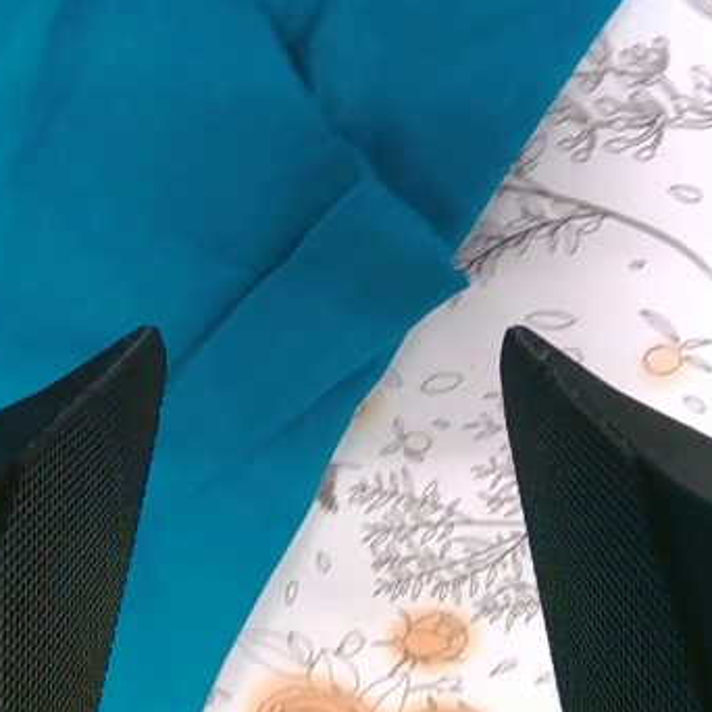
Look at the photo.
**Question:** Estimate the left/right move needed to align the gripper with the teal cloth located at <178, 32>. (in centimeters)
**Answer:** 3 cm to the left or so.

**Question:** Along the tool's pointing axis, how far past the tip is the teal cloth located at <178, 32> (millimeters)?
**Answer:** About 73 mm, forward only.

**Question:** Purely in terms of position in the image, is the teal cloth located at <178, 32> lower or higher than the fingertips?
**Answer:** In the image, the teal cloth located at <178, 32> appears higher than the fingertips.

